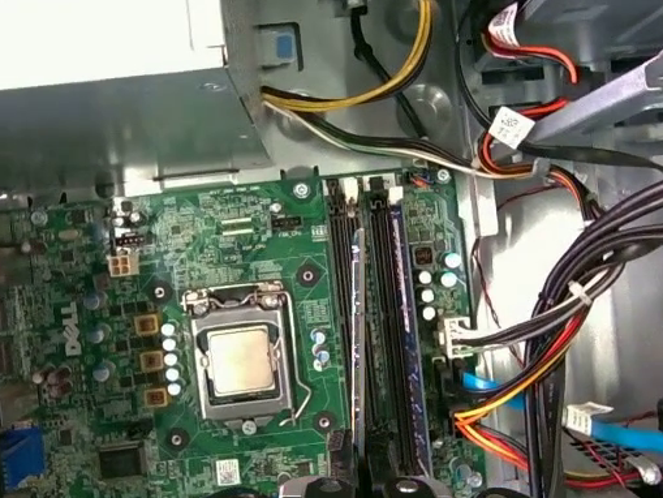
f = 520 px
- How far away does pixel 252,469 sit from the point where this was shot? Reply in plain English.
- It's about 261mm away.
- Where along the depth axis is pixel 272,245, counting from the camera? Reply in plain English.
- I'd say 263mm.
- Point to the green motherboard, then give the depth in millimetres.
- 240,244, 262mm
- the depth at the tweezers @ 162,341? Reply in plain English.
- I don't see any tweezers in this image.
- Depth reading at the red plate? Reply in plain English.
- I can't see the red plate here.
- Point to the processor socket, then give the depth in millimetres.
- 240,366, 255mm
